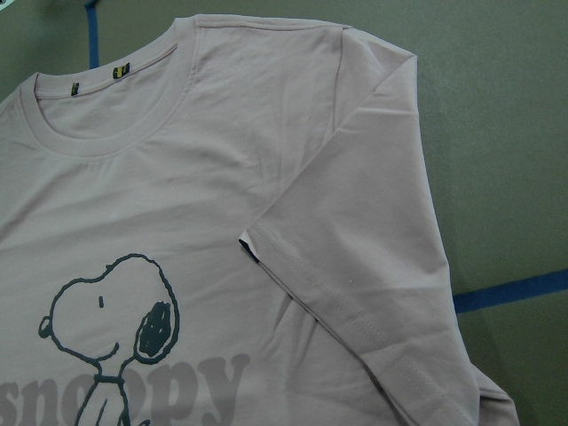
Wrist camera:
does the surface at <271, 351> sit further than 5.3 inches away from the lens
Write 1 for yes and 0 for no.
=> 1
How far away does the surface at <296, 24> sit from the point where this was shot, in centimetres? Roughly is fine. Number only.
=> 31
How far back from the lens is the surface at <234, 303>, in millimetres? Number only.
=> 268
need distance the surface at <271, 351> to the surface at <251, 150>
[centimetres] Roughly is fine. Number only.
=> 14
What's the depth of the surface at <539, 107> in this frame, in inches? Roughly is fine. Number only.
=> 9
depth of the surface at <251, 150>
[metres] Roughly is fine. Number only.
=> 0.29
